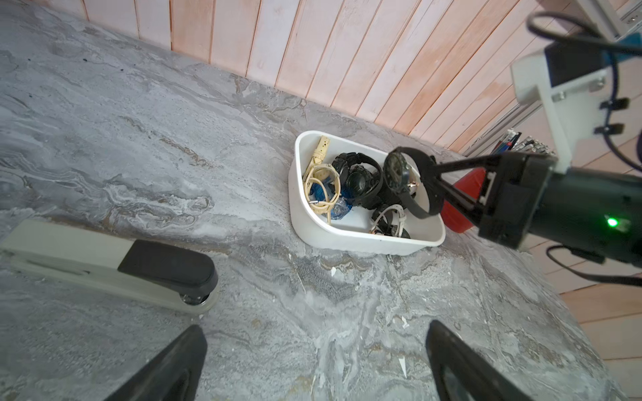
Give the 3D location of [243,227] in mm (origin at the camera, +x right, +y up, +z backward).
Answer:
(-87, -26, -275)

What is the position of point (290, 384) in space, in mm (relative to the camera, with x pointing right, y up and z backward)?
(-24, -158, -212)

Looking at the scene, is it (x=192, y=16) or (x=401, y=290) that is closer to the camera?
(x=401, y=290)

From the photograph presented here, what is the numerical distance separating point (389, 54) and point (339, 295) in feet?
1.552

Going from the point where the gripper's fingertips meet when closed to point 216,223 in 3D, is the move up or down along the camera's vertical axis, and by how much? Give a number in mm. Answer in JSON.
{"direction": "up", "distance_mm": 30}

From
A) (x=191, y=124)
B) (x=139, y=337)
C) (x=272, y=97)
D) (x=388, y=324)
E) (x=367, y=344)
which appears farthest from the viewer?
(x=272, y=97)

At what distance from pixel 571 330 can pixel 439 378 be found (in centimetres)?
64.2

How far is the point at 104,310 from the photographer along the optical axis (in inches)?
7.23

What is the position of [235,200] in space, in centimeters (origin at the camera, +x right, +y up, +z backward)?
(-10.3, 0.5, -29.0)

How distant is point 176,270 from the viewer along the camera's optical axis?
0.171 metres

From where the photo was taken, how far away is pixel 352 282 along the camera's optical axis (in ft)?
0.981

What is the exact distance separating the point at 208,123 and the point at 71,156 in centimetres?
15.6

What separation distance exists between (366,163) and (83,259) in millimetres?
322

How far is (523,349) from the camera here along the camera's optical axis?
37.3 cm

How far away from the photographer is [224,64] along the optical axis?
0.450m

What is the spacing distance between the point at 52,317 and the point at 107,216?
0.284 feet

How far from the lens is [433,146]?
26.18 inches

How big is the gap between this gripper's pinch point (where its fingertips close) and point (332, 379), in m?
0.178

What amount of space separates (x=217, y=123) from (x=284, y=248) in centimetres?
21.2

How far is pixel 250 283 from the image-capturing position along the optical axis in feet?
0.802

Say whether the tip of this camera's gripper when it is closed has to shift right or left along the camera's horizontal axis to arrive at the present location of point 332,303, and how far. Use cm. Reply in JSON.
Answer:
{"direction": "right", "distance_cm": 2.1}

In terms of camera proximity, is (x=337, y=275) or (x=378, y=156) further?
(x=378, y=156)

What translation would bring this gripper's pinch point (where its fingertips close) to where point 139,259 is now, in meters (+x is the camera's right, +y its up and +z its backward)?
(-0.133, 0.012, -0.074)

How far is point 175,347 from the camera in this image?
3.03 inches

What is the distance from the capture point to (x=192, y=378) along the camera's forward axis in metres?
0.083

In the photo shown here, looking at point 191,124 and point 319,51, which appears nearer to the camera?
point 191,124

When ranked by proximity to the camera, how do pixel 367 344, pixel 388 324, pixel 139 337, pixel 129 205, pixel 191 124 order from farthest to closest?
pixel 191 124 → pixel 388 324 → pixel 367 344 → pixel 129 205 → pixel 139 337
